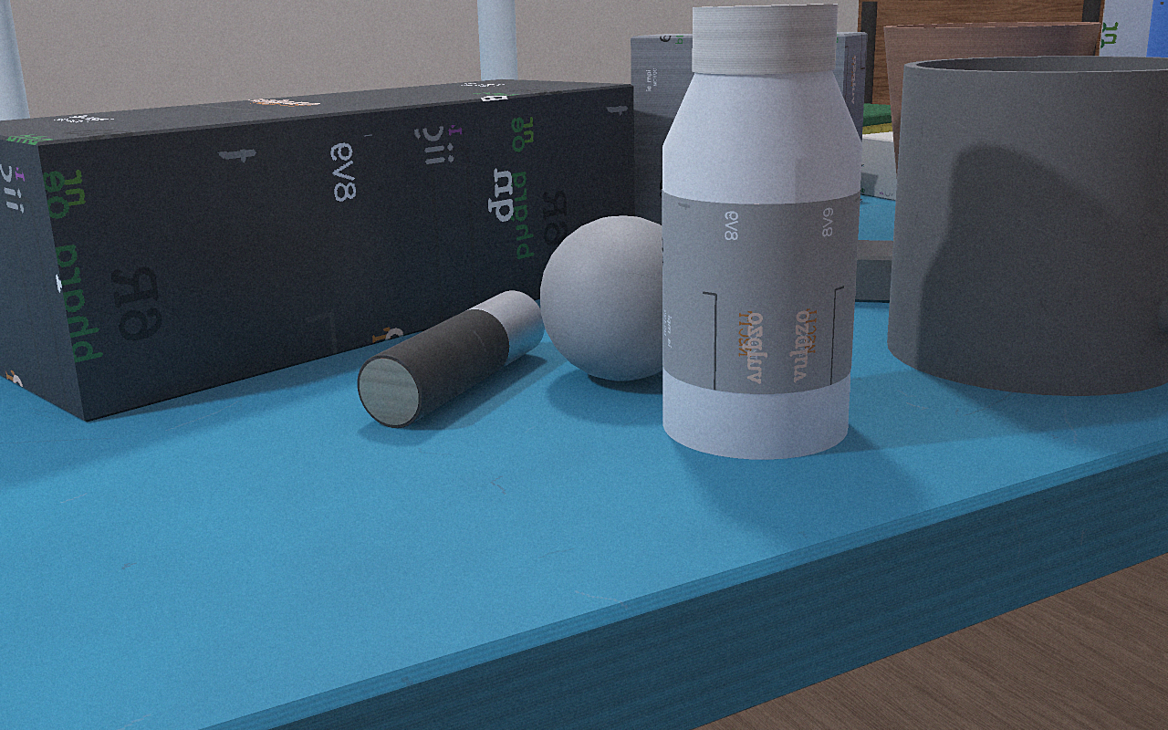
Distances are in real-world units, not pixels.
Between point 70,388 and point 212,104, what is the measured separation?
0.113 meters

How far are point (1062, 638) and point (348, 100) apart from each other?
143.2 cm

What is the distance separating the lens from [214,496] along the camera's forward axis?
230mm

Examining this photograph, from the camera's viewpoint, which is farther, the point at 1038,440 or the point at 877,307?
the point at 877,307

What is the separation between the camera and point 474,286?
356 millimetres

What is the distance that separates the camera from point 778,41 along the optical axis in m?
0.221

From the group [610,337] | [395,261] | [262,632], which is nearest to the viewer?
[262,632]

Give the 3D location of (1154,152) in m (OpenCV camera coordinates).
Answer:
(0.132, -0.049, 0.258)

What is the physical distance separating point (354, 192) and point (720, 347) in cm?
13.1

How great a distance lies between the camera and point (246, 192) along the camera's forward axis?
11.51 inches

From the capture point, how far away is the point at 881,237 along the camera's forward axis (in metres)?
0.464

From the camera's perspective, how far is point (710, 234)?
0.758 ft

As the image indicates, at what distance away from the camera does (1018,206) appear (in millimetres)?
266

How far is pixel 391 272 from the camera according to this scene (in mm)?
331

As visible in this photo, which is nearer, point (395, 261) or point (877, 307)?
point (395, 261)

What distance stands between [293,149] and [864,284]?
0.183 meters

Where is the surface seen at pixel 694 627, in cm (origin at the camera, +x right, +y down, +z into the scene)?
(1.9, 4.5, 19.2)
